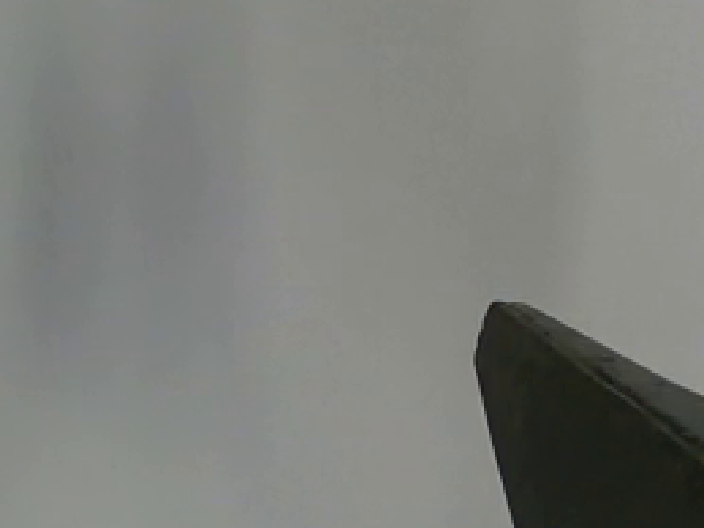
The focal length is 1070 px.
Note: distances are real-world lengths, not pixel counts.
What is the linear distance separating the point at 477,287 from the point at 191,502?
101 millimetres

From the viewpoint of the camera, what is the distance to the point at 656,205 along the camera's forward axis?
31.5 cm

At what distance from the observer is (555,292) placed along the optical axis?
1.026ft

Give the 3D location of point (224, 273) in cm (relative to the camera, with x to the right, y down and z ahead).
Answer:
(-3.7, 0.3, 30.0)

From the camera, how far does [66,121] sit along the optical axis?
291mm

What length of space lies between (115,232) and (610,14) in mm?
152

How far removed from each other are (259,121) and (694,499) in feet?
0.71

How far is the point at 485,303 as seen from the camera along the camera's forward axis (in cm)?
31.0

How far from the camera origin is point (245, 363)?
0.30 m

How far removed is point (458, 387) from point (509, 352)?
16.6cm

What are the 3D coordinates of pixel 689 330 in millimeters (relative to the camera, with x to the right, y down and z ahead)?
(93, 18, 318)

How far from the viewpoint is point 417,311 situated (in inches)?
12.11

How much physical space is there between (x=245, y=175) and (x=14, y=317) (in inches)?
3.02

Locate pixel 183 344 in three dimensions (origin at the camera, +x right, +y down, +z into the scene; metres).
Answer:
(-0.048, 0.023, 0.299)

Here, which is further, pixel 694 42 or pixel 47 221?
pixel 694 42

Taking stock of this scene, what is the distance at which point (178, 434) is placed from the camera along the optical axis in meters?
0.30

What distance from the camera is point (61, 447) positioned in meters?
0.30

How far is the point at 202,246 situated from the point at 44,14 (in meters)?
0.08

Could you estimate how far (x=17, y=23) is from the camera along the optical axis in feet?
0.94
